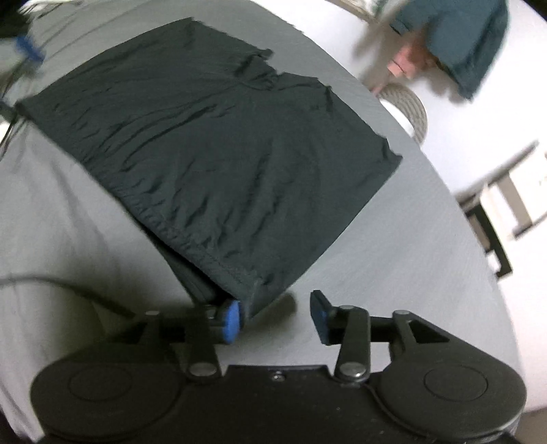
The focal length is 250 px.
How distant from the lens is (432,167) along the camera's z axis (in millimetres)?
418

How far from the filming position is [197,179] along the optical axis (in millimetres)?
182

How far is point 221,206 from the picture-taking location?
0.18m

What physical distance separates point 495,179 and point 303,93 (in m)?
1.34

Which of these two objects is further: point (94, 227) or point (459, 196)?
point (459, 196)

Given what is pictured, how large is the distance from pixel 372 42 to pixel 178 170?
1.55 metres

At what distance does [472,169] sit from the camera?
1.17 meters

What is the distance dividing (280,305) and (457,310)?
257 millimetres

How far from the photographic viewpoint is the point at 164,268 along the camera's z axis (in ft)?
0.48

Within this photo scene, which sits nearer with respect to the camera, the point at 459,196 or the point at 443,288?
the point at 443,288

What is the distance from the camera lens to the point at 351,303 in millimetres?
197

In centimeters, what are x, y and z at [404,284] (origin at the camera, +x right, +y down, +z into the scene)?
(12.8, 4.9, 23.6)

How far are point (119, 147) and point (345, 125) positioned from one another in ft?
0.91

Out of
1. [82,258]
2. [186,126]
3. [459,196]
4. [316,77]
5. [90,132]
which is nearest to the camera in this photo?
[82,258]

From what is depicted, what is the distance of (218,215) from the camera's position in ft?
0.58

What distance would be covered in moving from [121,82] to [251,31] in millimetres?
309

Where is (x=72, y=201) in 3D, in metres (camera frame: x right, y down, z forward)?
(-0.141, -0.024, 0.132)

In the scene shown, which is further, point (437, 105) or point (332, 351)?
point (437, 105)

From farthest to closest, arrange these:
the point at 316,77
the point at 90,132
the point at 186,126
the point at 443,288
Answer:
the point at 316,77
the point at 443,288
the point at 186,126
the point at 90,132

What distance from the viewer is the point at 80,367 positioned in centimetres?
4.3

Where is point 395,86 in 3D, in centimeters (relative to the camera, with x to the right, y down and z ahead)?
(75.3, -97.2, 131.9)

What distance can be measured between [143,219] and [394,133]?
42.3 centimetres

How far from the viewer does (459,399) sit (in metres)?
0.04
